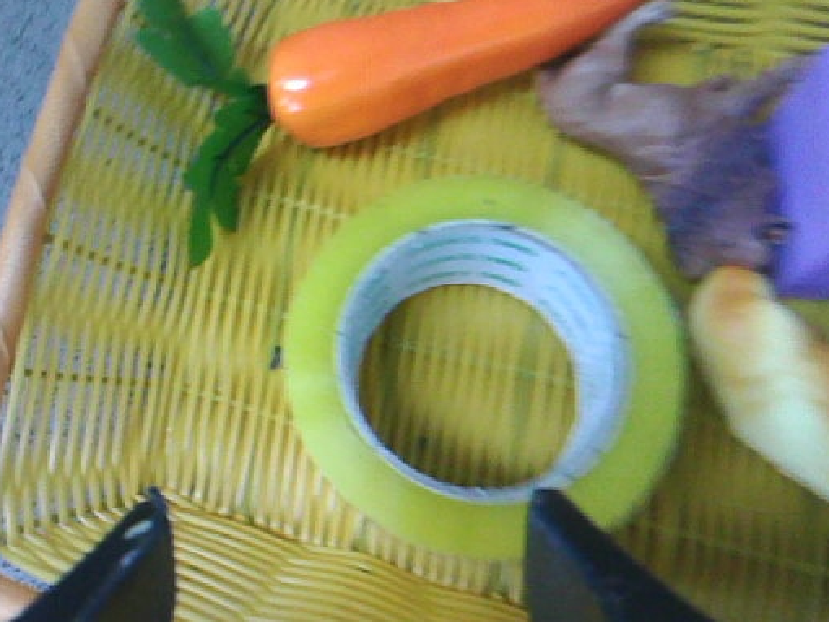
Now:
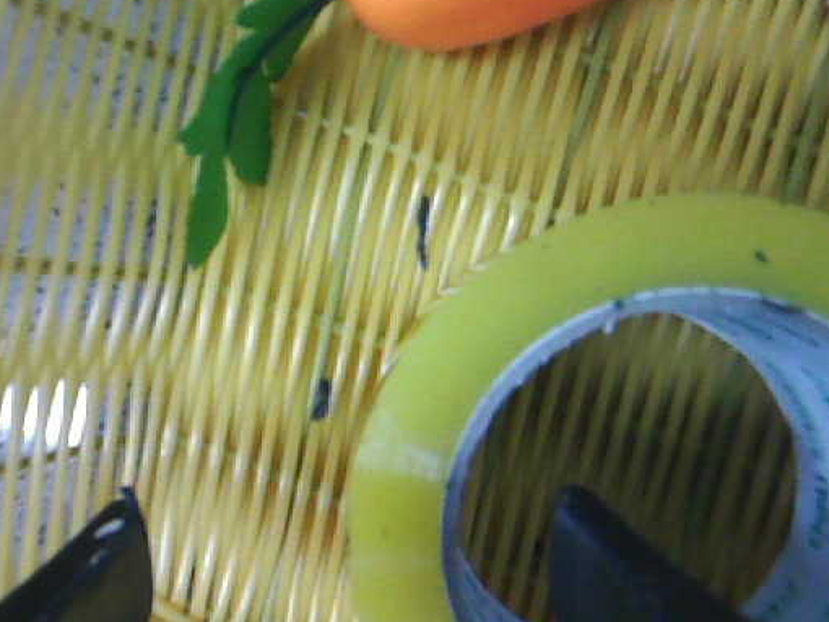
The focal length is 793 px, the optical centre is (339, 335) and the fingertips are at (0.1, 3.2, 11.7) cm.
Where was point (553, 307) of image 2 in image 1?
[386, 236]
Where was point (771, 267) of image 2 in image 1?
[497, 207]
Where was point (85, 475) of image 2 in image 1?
[124, 400]
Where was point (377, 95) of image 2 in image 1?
[301, 179]
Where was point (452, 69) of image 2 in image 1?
[344, 163]
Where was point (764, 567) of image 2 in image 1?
[565, 435]
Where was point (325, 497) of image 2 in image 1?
[281, 419]
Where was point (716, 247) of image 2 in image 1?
[468, 200]
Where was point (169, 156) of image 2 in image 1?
[176, 215]
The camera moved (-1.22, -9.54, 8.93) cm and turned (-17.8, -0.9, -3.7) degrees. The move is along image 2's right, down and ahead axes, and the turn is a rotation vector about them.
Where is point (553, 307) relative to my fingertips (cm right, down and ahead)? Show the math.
Match in image 1: (386, 236)
Lens distortion: small
Without the rotation = (386, 236) rotated by (17.8, 0.9, 3.7) degrees = (419, -29)
Disparity in y = -29 - 307 = -336 px
Pixels from centre = -29 - 335 = -364 px
Depth = (focal length × move down - pixels from centre × move ahead) / disparity = (793 × (-9.54) - (-364) × 8.93) / (-336) = (-7565.22 - (-3250.52)) / (-336) = -4314.7 / (-336) = 12.8 cm
Right of the camera = (x - centre x) × depth / focal length = (553 - 339) × 12.8 / 793 = 3.5 cm
Down from the camera = (y - centre y) × depth / focal length = (307 - 335) × 12.8 / 793 = -0.5 cm
Offset = (right, down, depth) - fingertips = (3.5, -0.5, 12.8) - (0.1, 3.2, 11.7) = (3.4, -3.7, 1.1) cm
Between the fingers? no
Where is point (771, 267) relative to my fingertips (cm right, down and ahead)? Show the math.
Match in image 1: (497, 207)
Lens distortion: small
Without the rotation = (497, 207) rotated by (17.8, 0.9, 3.7) degrees = (545, -57)
Disparity in y = -57 - 267 = -324 px
Pixels from centre = -57 - 335 = -392 px
Depth = (focal length × move down - pixels from centre × move ahead) / disparity = (793 × (-9.54) - (-392) × 8.93) / (-324) = (-7565.22 - (-3500.56)) / (-324) = -4064.66 / (-324) = 12.5 cm
Right of the camera = (x - centre x) × depth / focal length = (771 - 339) × 12.5 / 793 = 6.8 cm
Down from the camera = (y - centre y) × depth / focal length = (267 - 335) × 12.5 / 793 = -1.1 cm
Offset = (right, down, depth) - fingertips = (6.8, -1.1, 12.5) - (0.1, 3.2, 11.7) = (6.7, -4.3, 0.8) cm
Between the fingers? no
